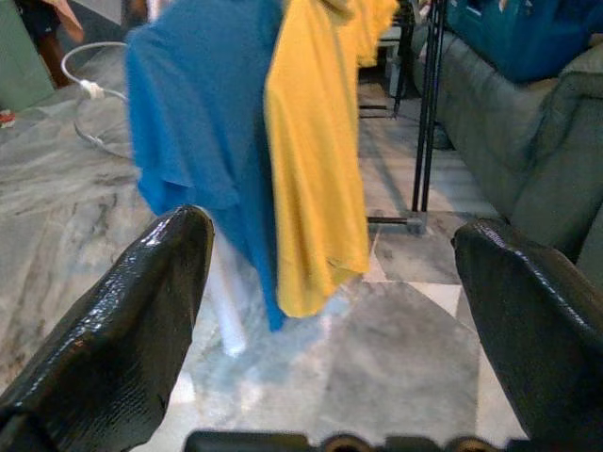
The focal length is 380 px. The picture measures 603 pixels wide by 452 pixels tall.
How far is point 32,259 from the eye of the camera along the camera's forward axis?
115.5 cm

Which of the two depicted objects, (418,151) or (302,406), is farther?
(418,151)

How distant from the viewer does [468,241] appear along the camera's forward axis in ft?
0.316

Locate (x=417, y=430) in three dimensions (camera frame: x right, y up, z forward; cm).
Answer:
(22.6, -40.5, 73.5)

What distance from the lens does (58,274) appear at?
1100mm

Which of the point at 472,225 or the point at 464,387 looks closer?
the point at 472,225

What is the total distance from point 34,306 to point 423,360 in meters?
0.996

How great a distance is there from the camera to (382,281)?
39.37 inches

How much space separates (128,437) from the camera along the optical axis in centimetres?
6.5

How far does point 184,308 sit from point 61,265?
1.255 metres

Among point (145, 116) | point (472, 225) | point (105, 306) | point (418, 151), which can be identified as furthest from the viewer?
point (418, 151)

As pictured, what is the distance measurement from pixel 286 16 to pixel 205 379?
0.729 meters

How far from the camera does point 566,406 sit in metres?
0.065

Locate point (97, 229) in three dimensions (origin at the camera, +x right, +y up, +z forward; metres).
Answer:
(-0.658, -0.029, 1.243)

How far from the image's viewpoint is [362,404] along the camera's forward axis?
775 mm

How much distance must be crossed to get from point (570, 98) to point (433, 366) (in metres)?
0.624

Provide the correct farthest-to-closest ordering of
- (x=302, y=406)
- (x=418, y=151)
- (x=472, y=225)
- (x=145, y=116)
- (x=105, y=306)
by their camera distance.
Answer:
(x=418, y=151) → (x=302, y=406) → (x=145, y=116) → (x=472, y=225) → (x=105, y=306)

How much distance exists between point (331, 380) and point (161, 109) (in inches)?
25.90

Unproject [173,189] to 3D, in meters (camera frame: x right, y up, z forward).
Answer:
(-0.139, 0.034, 0.423)

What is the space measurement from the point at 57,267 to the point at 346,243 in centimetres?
94.3

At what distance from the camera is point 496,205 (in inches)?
43.63

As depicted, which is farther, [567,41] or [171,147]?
[567,41]

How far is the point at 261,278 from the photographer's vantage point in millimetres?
625
